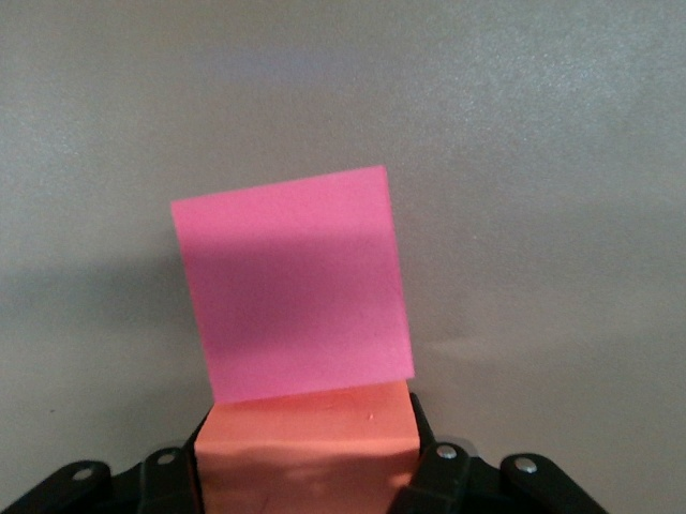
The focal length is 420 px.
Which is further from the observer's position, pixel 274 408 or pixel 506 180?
pixel 506 180

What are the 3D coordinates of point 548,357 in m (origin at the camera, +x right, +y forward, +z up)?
(0.086, 0.176, -0.042)

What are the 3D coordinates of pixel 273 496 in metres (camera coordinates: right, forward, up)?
(-0.019, 0.111, -0.064)

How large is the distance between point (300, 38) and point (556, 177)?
0.114m

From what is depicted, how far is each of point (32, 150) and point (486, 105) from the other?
0.618 ft

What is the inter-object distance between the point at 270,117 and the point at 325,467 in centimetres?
12.8

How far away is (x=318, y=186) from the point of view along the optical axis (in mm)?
109

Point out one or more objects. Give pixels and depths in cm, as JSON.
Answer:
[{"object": "orange block", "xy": [309, 448], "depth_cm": 10.8}]

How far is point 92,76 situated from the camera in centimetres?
16.7

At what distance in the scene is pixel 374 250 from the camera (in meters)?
0.112

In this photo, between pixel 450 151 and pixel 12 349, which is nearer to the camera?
pixel 450 151

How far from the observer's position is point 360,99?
6.38 inches

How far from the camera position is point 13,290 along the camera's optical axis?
18.7 cm

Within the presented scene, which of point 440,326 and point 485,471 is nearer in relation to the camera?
point 485,471

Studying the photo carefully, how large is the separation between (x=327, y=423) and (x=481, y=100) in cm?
12.9

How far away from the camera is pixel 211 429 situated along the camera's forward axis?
11.4 centimetres

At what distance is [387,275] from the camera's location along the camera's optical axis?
11.3 centimetres

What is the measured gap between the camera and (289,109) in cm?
16.4
